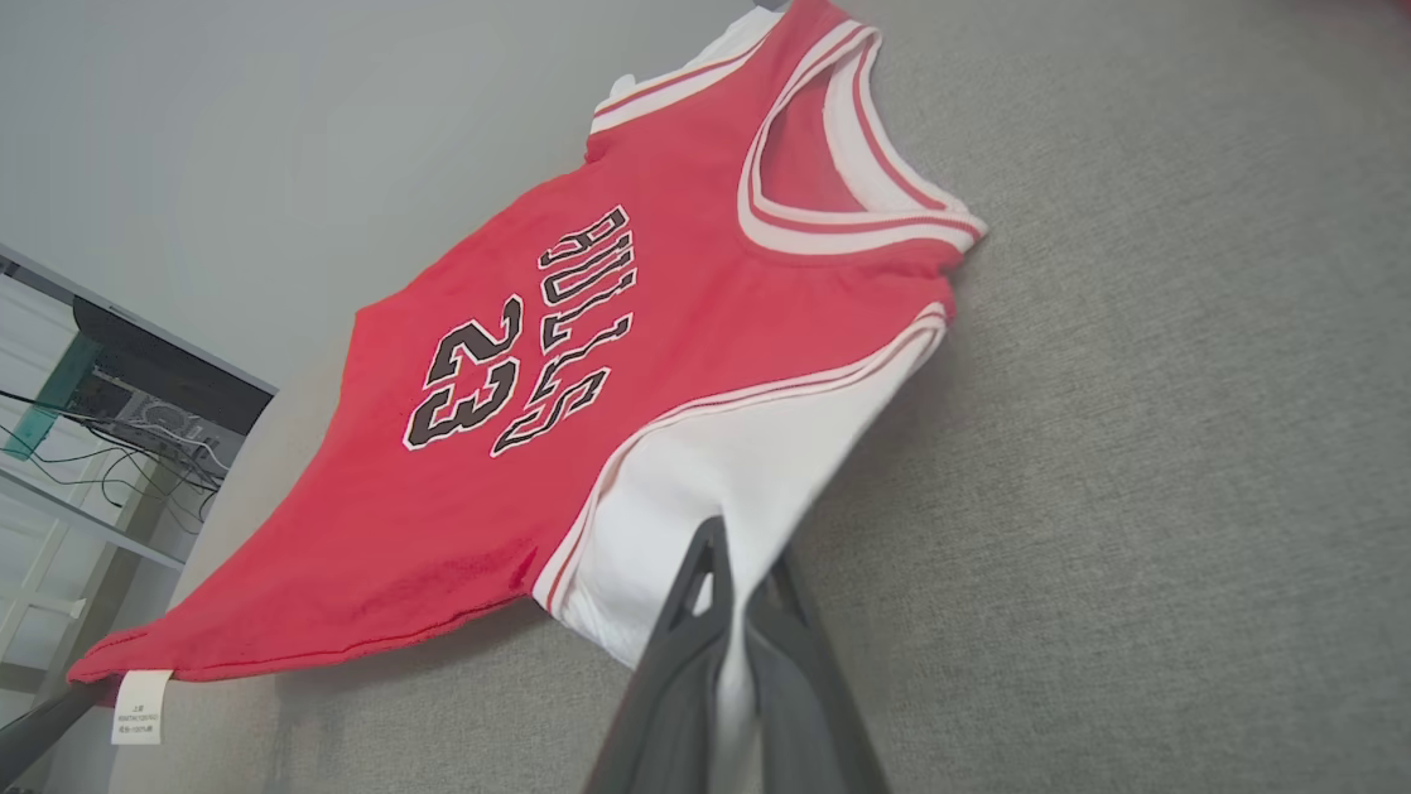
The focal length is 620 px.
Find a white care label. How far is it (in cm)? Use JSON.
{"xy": [139, 706], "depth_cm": 25.6}
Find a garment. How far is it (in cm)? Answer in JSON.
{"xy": [626, 374], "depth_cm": 26.7}
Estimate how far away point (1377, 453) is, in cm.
13.3
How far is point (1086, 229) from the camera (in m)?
0.189
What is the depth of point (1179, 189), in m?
0.179
